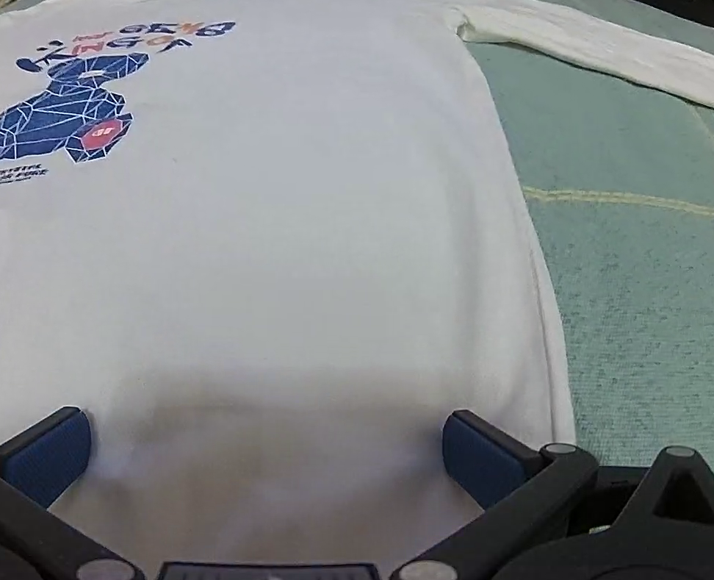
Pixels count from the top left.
Q: Camera-to-surface at column 101, row 424 range? (in centimeters)
A: roughly 13.3 centimeters
Q: Give me the range from the camera to the surface at column 196, row 255. (in centimeters)
A: roughly 17.4 centimeters
Q: Find how much deeper the surface at column 53, row 93 is than the surface at column 707, row 474 in this image. (in centimeters)
A: roughly 17.9 centimeters
Q: Find the distance between the surface at column 21, row 505 and the camera. (in centimeters)
A: roughly 6.3 centimeters
Q: From the camera, how far is the surface at column 249, row 338? (in centimeters)
A: roughly 15.4 centimeters
Q: Checking: how far is the surface at column 342, row 309 from the surface at column 101, row 424? (in centimeters)
A: roughly 7.7 centimeters
Q: Between the surface at column 707, row 474 and the surface at column 21, row 505, how far is it? (in centimeters)
A: roughly 10.9 centimeters
